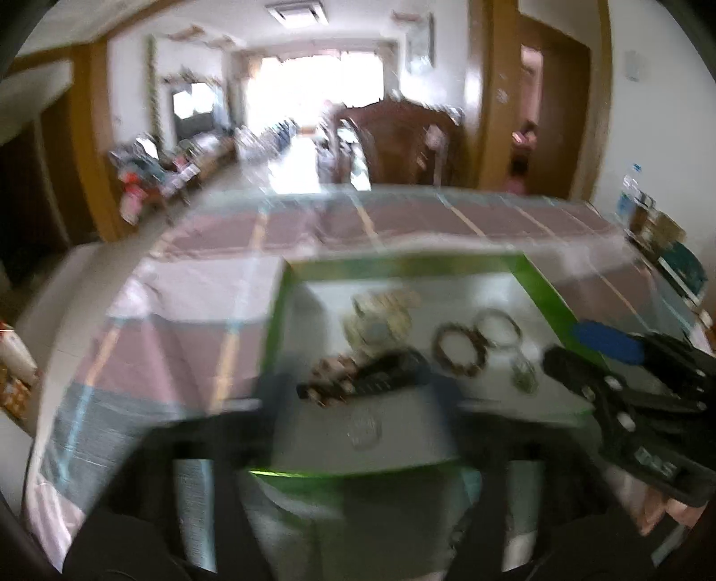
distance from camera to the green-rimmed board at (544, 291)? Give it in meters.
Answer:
roughly 0.25 m
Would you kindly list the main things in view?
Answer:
Tray of small items, checked cloth, table, wooden chair, bottle, gripper
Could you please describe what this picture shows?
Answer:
A gripper is held over a white tray with green edges containing small accessories, on a table covered with a checked cloth in a home with a bright window in the background.
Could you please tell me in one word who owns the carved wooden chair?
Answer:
Unknown
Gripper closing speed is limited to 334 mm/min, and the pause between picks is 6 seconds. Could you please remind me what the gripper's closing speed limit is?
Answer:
334 mm/min
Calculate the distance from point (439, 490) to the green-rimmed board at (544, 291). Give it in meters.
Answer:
roughly 0.22 m
